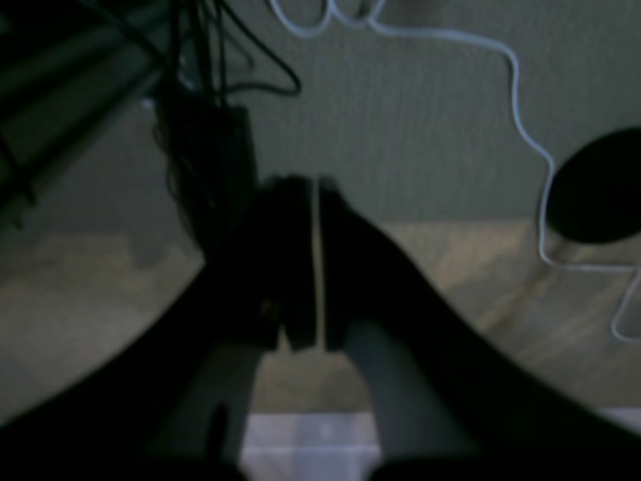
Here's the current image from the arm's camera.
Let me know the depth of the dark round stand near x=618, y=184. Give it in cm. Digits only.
69.8
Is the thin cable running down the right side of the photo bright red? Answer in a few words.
No, it's pale, whitish-blue.
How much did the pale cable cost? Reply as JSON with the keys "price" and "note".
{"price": null, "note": "The price can't be told from the photo."}
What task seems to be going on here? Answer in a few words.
Unclear; no task is evident.
